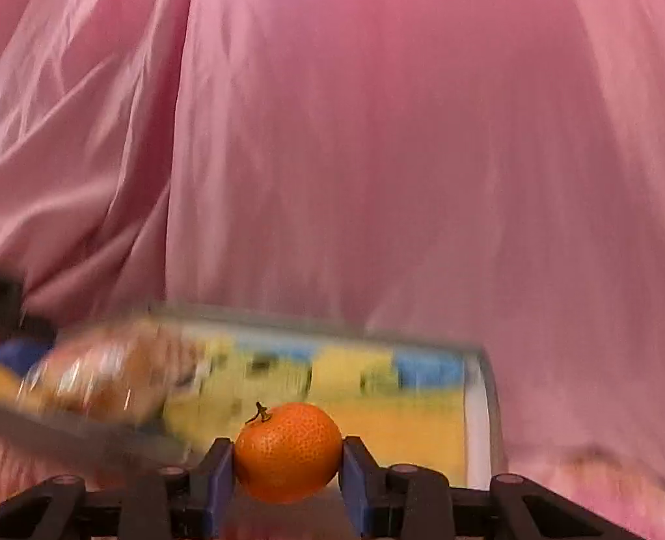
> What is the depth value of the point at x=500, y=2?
44.1 centimeters
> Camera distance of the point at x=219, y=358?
42.9 centimeters
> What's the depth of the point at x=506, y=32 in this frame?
44.4 centimeters
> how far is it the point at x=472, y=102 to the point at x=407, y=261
17.6 centimeters
